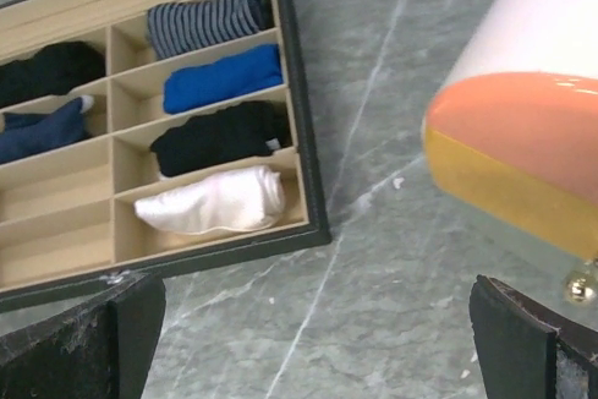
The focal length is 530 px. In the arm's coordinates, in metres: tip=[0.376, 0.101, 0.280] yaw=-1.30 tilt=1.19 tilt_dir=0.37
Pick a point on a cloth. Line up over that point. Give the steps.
Cloth: pixel (239, 75)
Where the gripper would land: (416, 349)
Offset right in the image ≈ -0.131 m
Offset up in the image ≈ 0.218 m
Image right, in the arm's axes = (cos(yaw), sin(yaw)) = (cos(-1.30), sin(-1.30)) = (0.267, -0.964)
Image up, in the arm's axes = (-sin(yaw), cos(yaw)) = (0.964, 0.267)
Move = offset right × image right + offset up × image up = -0.131 × (0.267, -0.964) + 0.218 × (0.964, 0.267) = (0.175, 0.184) m
Goal = tip + move = (0.376, 0.101) + (0.175, 0.184) = (0.551, 0.285) m
Distance to move = √(0.175² + 0.184²) = 0.254 m
Lined up before moving (within 0.02 m)? 0.254 ≥ 0.02, so no
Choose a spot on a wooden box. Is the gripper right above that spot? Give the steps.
Wooden box: pixel (48, 240)
Where the gripper would land: (416, 349)
Offset right in the image ≈ -0.337 m
Offset up in the image ≈ 0.102 m
Image right, in the arm's axes = (cos(yaw), sin(yaw)) = (cos(-1.30), sin(-1.30)) = (0.267, -0.964)
Image up, in the arm's axes = (-sin(yaw), cos(yaw)) = (0.964, 0.267)
Move = offset right × image right + offset up × image up = -0.337 × (0.267, -0.964) + 0.102 × (0.964, 0.267) = (0.008, 0.352) m
Goal = tip + move = (0.376, 0.101) + (0.008, 0.352) = (0.384, 0.453) m
Distance to move = √(0.008² + 0.352²) = 0.352 m
Lined up (within 0.02 m)? 0.352 ≥ 0.02, so no
